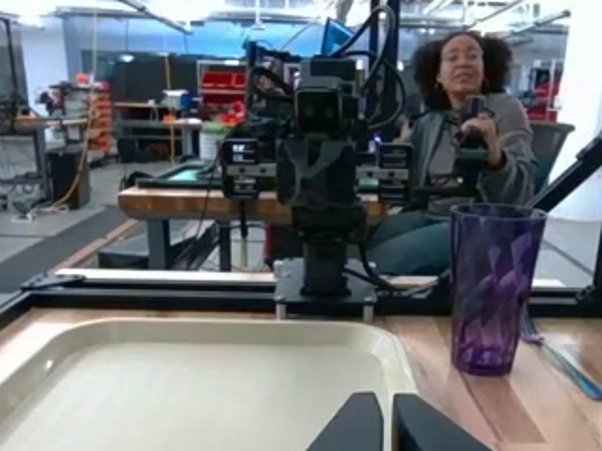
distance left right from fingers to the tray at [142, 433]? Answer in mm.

Left 170mm.

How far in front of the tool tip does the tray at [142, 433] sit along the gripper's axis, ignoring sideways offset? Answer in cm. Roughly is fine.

32cm.

